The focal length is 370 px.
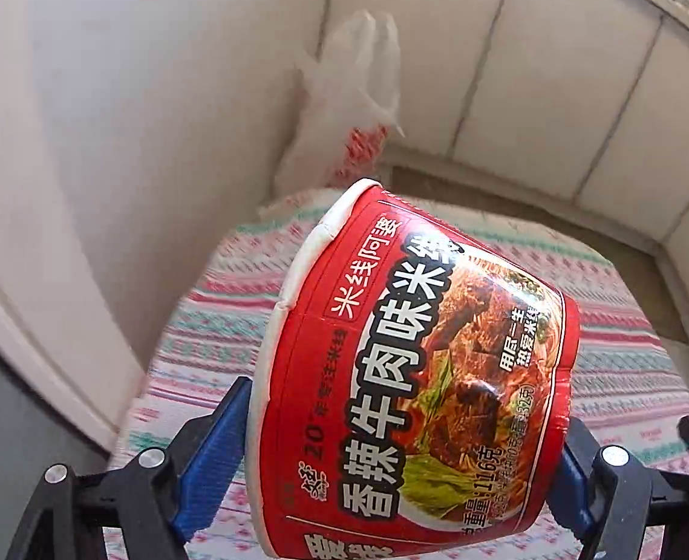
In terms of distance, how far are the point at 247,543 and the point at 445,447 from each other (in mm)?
216

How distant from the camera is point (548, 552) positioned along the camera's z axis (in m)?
0.209

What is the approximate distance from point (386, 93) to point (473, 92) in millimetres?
286

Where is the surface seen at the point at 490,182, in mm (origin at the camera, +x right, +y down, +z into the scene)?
(424, -291, 1011)

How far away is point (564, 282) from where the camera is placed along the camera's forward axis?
43.3 cm

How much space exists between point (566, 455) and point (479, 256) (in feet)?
0.202

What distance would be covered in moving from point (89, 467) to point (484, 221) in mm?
545

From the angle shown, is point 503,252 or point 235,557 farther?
point 503,252

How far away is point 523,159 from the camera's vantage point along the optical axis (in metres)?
0.921

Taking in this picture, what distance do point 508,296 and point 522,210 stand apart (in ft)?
3.464

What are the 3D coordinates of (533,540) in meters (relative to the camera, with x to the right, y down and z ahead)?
(0.147, 0.213, 0.217)

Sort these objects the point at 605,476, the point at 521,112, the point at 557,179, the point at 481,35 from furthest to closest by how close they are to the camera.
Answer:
the point at 557,179 → the point at 521,112 → the point at 481,35 → the point at 605,476

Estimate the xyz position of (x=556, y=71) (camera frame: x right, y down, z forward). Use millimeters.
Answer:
(513, -530, 714)

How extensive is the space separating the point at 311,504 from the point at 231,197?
0.644 metres

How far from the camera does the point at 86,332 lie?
8.36 inches

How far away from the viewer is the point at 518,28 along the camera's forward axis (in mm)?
671

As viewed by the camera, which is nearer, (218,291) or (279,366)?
(279,366)

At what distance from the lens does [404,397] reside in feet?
0.273

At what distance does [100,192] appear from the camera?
33.0 cm

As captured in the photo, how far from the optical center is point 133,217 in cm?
40.3

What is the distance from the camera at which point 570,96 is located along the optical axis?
29.31 inches

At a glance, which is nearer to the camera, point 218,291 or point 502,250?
point 218,291

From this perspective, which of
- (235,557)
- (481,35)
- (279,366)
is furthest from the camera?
(481,35)
